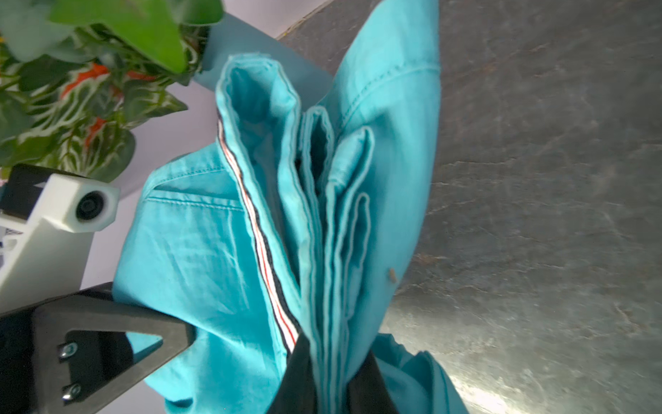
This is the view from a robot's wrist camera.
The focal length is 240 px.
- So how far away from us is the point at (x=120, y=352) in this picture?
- The point at (x=120, y=352) sits about 138 mm away.
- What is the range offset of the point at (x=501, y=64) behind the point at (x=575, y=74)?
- I'd say 37 mm.
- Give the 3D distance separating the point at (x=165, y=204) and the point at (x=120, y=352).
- My estimate is 84 mm.
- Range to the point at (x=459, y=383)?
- 254 mm, roughly.
